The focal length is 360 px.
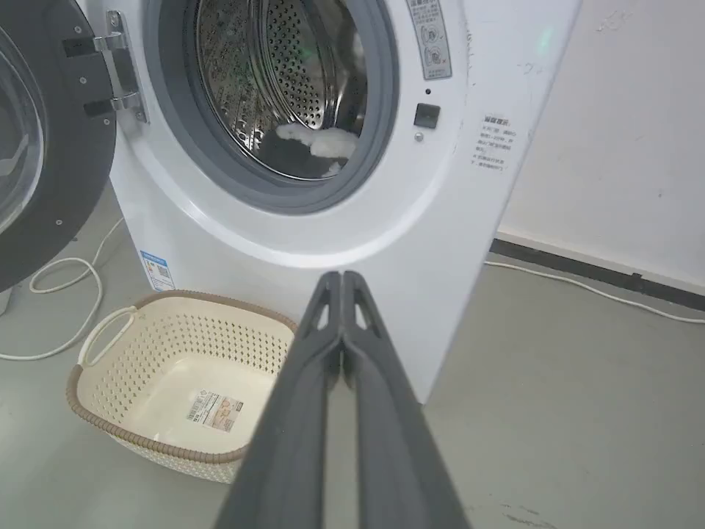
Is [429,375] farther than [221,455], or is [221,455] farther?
[429,375]

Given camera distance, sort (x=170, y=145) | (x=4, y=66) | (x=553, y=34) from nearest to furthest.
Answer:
(x=553, y=34), (x=4, y=66), (x=170, y=145)

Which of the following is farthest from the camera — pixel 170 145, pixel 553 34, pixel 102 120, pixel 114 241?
pixel 114 241

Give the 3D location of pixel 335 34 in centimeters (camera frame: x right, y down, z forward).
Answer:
(-3.3, -45.1, 69.6)

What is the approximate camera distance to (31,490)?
1.581 feet

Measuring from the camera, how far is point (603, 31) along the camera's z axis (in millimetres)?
671

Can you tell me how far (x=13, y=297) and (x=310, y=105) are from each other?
31.56 inches

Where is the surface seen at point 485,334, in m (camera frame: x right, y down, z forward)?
(0.283, 0.150, 0.784)

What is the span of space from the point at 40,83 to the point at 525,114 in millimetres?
515

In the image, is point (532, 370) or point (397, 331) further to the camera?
point (532, 370)

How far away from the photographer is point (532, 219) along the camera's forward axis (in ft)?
3.008

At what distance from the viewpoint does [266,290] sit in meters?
0.599

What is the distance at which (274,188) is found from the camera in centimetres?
53.6

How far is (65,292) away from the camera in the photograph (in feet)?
2.577

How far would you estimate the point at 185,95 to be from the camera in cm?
49.7

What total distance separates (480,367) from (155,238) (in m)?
0.669

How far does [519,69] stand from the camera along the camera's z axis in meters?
0.295

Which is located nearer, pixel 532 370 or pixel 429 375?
pixel 429 375

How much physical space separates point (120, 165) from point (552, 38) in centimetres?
60.9

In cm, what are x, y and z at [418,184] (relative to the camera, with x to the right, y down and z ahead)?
(7.3, -8.9, 40.6)

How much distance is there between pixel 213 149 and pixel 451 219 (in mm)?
367

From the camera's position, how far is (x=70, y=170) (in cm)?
44.4

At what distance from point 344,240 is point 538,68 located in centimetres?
28.7
